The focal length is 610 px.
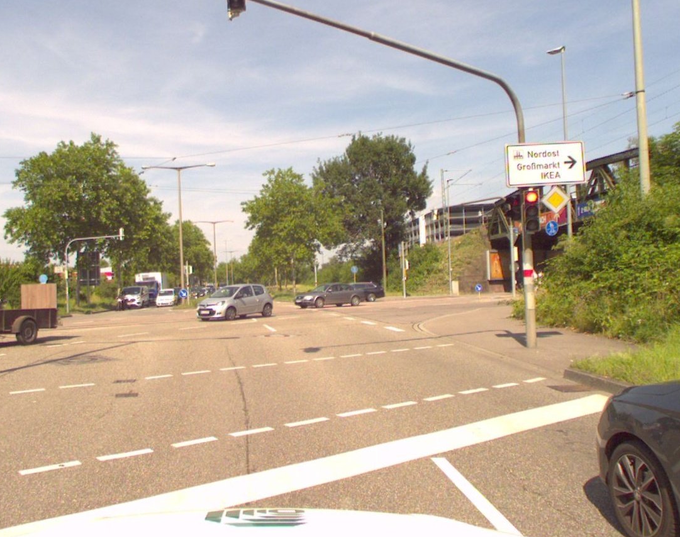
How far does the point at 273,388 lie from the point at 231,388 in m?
0.59

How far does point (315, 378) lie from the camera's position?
933cm

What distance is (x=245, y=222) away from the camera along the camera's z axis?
59.6 meters

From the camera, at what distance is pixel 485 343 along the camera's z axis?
14.2m

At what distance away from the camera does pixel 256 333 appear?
17.4 meters

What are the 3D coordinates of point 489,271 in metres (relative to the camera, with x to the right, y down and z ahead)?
(13.60, 0.35, 60.61)

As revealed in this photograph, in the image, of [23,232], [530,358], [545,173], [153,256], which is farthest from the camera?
[153,256]

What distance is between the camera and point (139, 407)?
718 centimetres

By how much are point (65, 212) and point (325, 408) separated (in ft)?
137

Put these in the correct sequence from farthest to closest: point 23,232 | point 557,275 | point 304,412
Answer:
point 23,232 > point 557,275 > point 304,412

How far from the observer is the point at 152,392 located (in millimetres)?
8178

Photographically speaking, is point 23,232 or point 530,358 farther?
point 23,232

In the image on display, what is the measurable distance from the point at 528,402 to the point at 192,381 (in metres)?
4.67

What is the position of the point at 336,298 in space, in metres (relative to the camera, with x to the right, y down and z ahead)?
(-0.41, 1.80, 36.53)

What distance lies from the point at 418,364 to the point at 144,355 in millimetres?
5696

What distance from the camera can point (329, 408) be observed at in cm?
718

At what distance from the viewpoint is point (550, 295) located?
1810 centimetres

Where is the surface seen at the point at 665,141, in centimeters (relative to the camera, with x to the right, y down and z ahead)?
(1232, -486, 2602)

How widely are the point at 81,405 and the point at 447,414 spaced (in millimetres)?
4396

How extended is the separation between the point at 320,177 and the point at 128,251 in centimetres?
2718

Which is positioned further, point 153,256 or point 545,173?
point 153,256

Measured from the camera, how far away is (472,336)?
51.4ft

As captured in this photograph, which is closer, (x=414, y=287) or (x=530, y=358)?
(x=530, y=358)
